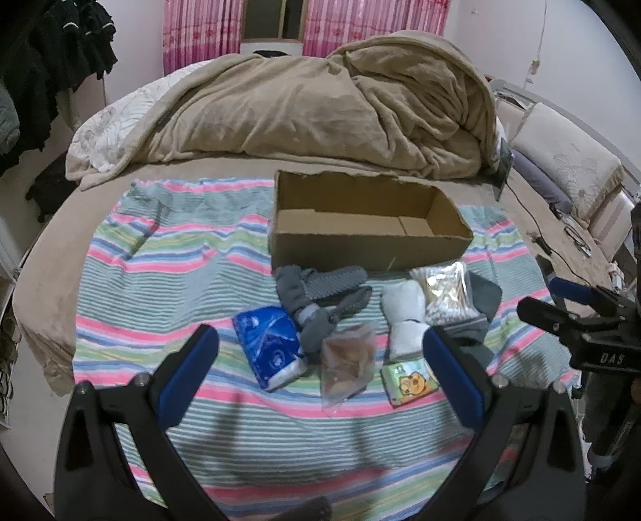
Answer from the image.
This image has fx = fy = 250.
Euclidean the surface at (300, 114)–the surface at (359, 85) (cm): 19.9
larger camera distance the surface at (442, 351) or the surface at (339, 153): surface at (339, 153)
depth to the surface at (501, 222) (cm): 42.9
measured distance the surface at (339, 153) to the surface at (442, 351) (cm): 52.7
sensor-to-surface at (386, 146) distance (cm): 52.0
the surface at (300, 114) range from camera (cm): 47.2
